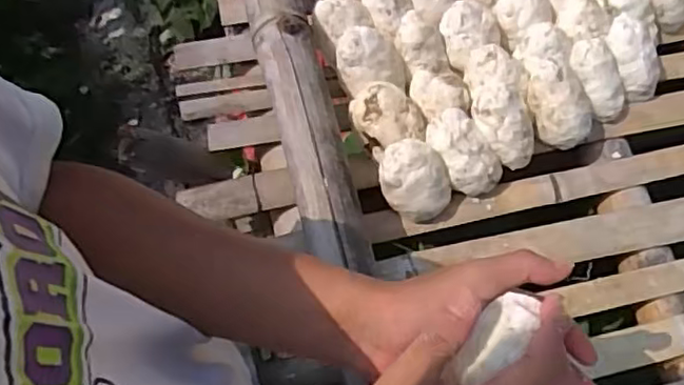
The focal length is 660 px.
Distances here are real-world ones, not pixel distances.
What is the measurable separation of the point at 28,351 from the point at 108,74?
1.535 metres

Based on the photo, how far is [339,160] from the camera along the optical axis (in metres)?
0.627

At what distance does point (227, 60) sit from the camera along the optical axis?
2.512 ft

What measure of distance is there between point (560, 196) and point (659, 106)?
17.5 cm

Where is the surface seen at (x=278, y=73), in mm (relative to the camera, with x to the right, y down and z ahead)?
(-60, -118, 661)

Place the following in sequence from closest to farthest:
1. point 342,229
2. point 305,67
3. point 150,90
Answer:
1. point 342,229
2. point 305,67
3. point 150,90

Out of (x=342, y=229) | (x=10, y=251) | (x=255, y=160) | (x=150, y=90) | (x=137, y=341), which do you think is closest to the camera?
(x=10, y=251)

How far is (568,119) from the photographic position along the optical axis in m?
0.665

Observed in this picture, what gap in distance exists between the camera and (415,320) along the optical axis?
1.232 ft

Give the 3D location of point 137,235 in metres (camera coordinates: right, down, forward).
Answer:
(-0.125, 0.026, 0.430)

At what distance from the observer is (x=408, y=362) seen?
0.355 metres

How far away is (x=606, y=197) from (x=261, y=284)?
43.9cm

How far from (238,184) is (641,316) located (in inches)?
17.26

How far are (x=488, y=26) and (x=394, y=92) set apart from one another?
0.148 metres

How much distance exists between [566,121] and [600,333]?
218 mm

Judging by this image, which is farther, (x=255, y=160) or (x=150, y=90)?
(x=150, y=90)

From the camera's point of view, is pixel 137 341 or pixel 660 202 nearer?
pixel 137 341

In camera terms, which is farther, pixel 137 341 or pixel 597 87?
pixel 597 87

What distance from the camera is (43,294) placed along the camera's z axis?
0.260 m

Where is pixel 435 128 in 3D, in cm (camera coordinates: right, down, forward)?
(9.7, -6.5, 66.9)

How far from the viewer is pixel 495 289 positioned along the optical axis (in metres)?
0.382

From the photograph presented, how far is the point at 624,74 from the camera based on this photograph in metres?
0.716

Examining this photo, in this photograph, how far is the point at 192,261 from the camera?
0.427 meters
